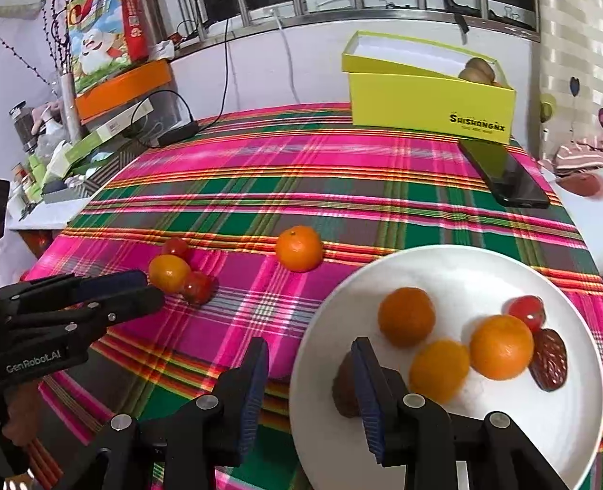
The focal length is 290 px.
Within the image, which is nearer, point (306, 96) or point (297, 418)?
point (297, 418)

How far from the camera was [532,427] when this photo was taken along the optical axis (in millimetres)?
101

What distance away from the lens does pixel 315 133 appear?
1.504 ft

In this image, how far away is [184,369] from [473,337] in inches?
7.39

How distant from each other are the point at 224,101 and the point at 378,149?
1.795 feet

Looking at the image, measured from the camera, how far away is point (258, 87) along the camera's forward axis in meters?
0.678

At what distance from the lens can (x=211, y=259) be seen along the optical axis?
26.1cm

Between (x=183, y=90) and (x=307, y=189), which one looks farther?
(x=183, y=90)

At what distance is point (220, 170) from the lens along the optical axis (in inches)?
16.05

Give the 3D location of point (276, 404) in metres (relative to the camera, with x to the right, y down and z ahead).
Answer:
(-0.015, 0.094, 0.154)

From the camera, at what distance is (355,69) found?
396 millimetres

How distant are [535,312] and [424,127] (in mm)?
368

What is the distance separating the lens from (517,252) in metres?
0.205

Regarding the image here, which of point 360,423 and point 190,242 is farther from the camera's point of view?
point 190,242

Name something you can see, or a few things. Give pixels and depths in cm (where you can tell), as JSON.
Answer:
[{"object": "red tomato", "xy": [526, 312], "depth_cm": 14.0}, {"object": "date", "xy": [345, 393], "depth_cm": 13.9}, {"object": "white plate", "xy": [570, 428]}, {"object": "black phone", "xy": [504, 174], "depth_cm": 28.2}]

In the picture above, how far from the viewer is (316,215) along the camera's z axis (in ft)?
0.935

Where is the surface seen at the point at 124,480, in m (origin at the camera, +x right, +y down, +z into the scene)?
(-0.041, 0.052, 0.041)

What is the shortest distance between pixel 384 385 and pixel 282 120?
22.07 inches
